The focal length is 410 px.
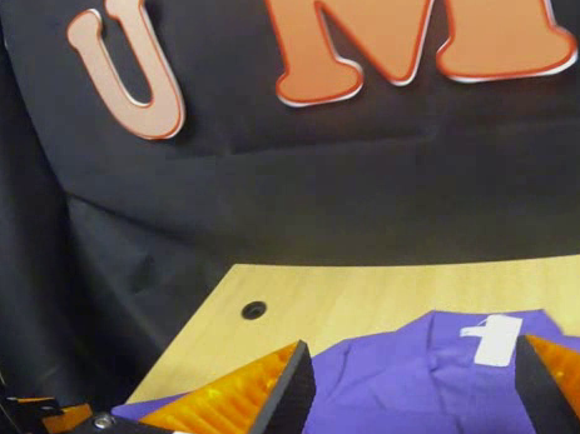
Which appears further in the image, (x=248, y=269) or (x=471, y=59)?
(x=248, y=269)

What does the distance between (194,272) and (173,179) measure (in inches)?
12.38

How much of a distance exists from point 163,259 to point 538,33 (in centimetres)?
91.7

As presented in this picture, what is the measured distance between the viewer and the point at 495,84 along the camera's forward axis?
0.385 metres

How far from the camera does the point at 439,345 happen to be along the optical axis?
0.526 meters

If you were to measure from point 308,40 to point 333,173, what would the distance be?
229 mm

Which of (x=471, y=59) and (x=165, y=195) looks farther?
(x=165, y=195)

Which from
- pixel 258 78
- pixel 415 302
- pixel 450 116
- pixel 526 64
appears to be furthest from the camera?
pixel 415 302

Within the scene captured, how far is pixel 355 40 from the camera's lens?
411mm

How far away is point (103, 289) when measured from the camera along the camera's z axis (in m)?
0.962

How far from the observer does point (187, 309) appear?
972 millimetres

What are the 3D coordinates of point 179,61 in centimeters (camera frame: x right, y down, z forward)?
(-17.6, -24.8, 54.1)

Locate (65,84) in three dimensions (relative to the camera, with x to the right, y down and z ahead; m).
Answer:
(-0.461, -0.265, 0.660)

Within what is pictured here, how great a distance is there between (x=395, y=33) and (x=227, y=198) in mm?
446

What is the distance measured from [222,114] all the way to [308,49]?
19.1 centimetres

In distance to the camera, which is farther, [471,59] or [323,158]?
[323,158]

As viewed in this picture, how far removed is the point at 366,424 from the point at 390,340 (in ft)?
0.535

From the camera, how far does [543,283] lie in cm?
54.6

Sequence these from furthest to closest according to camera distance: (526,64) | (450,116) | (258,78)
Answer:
1. (258,78)
2. (450,116)
3. (526,64)

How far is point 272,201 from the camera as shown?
0.689 meters

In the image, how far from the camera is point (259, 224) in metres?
0.747

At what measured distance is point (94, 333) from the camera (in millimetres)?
1042

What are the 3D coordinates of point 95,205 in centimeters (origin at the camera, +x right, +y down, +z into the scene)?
(-48.7, -1.7, 91.3)
